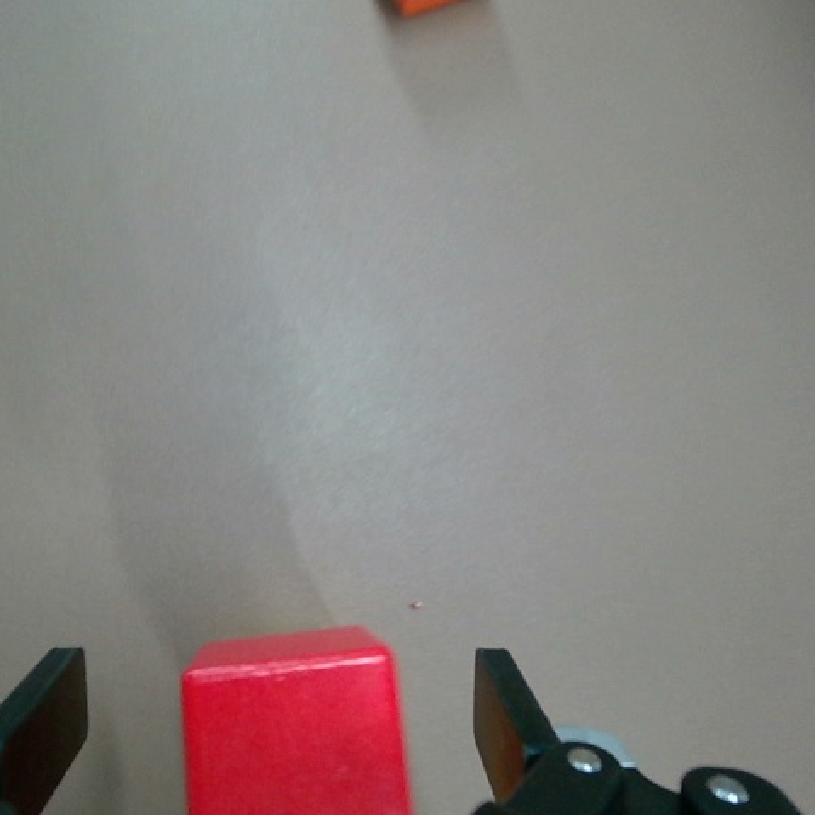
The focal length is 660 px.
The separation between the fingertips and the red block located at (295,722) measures 15 mm.
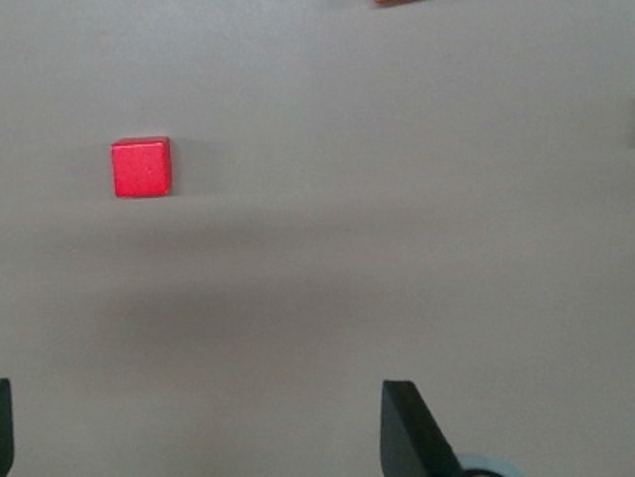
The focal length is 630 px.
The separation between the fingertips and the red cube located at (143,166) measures 414 mm.
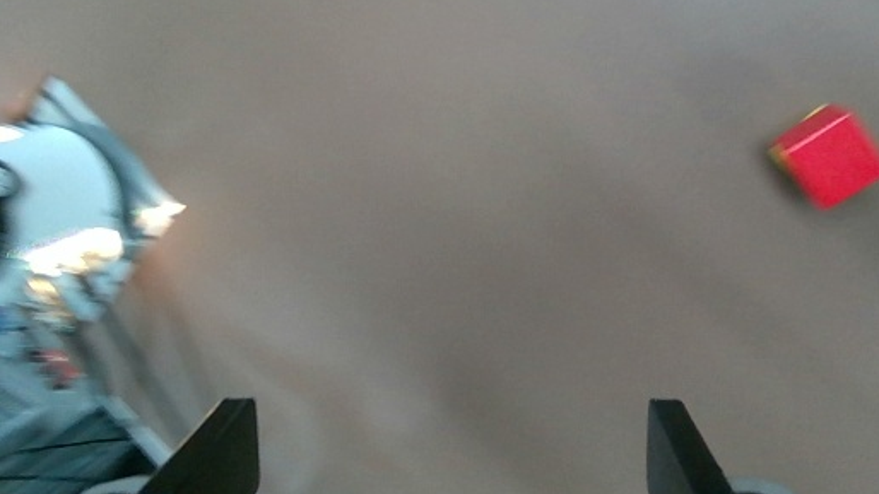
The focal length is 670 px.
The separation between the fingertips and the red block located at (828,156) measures 418 mm.
